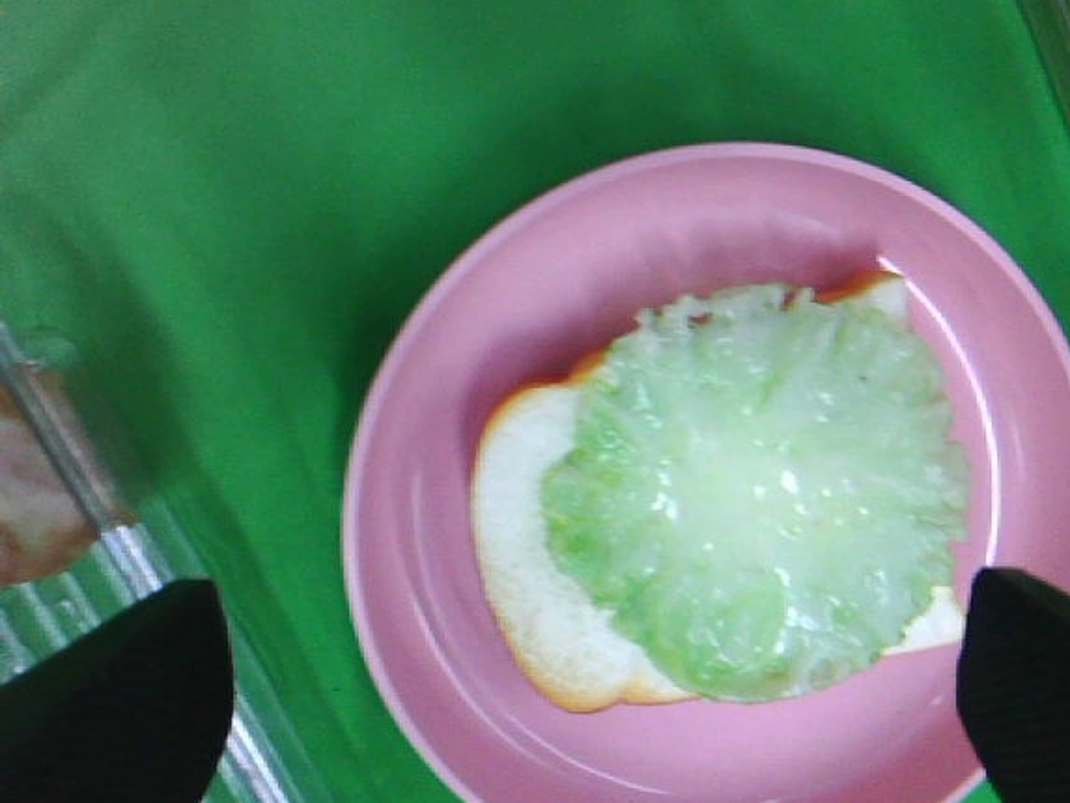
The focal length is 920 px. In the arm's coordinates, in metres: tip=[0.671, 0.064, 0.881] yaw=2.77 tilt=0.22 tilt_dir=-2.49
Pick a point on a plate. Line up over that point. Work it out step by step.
Plate: pixel (695, 790)
Where the gripper would land: (531, 432)
Gap right in the image ~ 0.051 m
Gap up in the image ~ -0.114 m
Image right, in the arm's axes = (cos(yaw), sin(yaw)) = (cos(2.77), sin(2.77)) = (-0.932, 0.363)
Image up, in the arm's axes = (-sin(yaw), cos(yaw)) = (-0.363, -0.932)
Move = gap right * image right + gap up * image up = 0.051 * (-0.932, 0.363) + (-0.114) * (-0.363, -0.932) = (-0.006, 0.125) m
Target = tip + move = (0.671, 0.064) + (-0.006, 0.125) = (0.665, 0.189) m
Distance to move = sqrt((-0.006)**2 + 0.125**2) = 0.125 m
Lined up before moving (within 0.02 m)? 0.125 >= 0.02, so no
